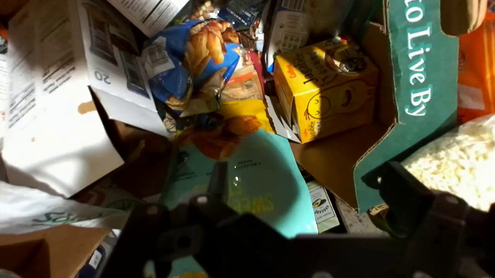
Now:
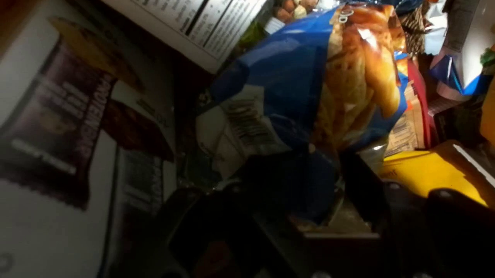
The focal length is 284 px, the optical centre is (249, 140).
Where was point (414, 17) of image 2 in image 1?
[249, 32]
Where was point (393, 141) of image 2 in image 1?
[246, 93]
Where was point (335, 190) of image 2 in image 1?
[186, 92]
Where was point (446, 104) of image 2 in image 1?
[271, 77]
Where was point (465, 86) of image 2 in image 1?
[268, 67]
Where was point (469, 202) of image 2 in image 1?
on the gripper
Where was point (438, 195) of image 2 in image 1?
on the gripper
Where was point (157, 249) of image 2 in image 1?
on the gripper
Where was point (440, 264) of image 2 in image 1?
on the gripper
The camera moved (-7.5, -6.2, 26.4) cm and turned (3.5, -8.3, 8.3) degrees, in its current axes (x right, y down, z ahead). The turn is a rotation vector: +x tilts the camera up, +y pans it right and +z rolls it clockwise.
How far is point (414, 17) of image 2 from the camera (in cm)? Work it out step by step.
In image 1: (249, 32)
Lens distortion: small
With the camera's turn undone = (249, 32) rotated by (-3.5, 8.3, -8.3) degrees = (276, 49)
Parallax in x = 276 − 414 = -138 px
Pixels from centre = 276 − 249 = 27 px
Depth = (focal length × move right − pixels from centre × move ahead) / parallax = (284 × (-7.5) − 27 × 26.4) / (-138) = (-2130 − 712.8) / (-138) = -2842.8 / (-138) = 20.6 cm
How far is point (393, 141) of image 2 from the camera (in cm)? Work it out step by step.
In image 1: (246, 93)
Lens distortion: small
With the camera's turn undone = (246, 93) rotated by (-3.5, 8.3, -8.3) degrees = (282, 108)
Parallax in x = 282 − 393 = -111 px
Pixels from centre = 282 − 249 = 33 px
Depth = (focal length × move right − pixels from centre × move ahead) / parallax = (284 × (-7.5) − 33 × 26.4) / (-111) = (-2130 − 871.2) / (-111) = -3001.2 / (-111) = 27.0 cm
